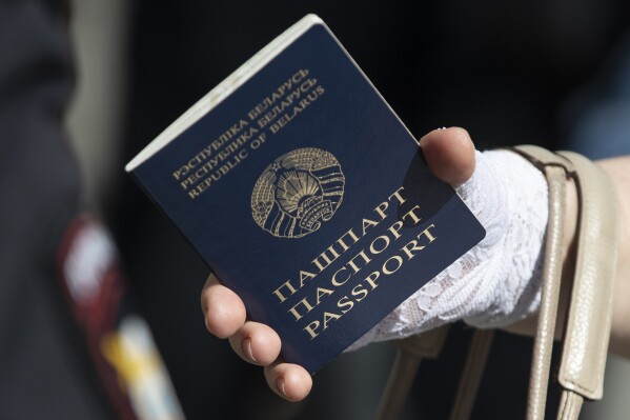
| estimated depth of the blue passport cover | 58.7 centimetres. |
| depth at the white lace glove at pixel (488,262) | 66.4 centimetres. |
| point (348,233) depth from viewpoint | 59.6 centimetres. |
| distance camera to point (313,141) | 57.8 centimetres. |
| the white lace glove at pixel (488,262) to the blue passport cover at pixel (309,200) straight line | 11.0 centimetres. |
